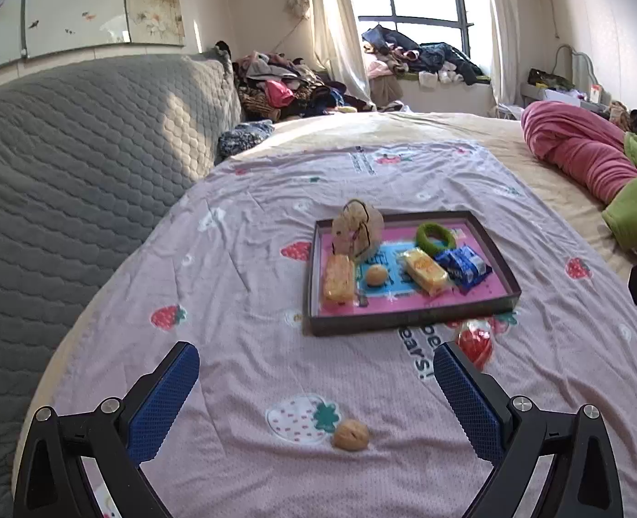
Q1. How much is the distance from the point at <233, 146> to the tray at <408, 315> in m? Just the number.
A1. 1.123

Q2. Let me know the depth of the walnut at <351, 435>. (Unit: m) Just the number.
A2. 0.228

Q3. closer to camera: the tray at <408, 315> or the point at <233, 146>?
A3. tray at <408, 315>

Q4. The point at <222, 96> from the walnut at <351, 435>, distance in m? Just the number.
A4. 1.524

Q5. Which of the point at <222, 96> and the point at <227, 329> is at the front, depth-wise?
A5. point at <227, 329>

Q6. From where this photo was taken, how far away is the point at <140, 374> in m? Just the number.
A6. 0.311

